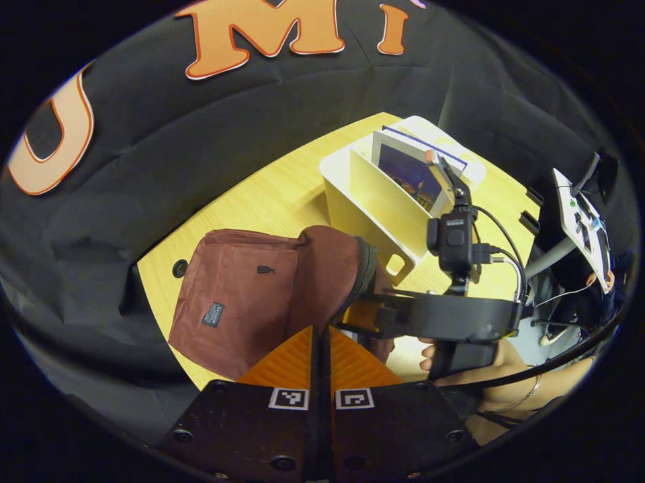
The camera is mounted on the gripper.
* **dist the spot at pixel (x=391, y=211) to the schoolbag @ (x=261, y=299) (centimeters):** 30.3
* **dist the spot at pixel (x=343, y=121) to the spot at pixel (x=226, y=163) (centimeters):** 42.0
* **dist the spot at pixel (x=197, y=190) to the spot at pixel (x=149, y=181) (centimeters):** 13.9
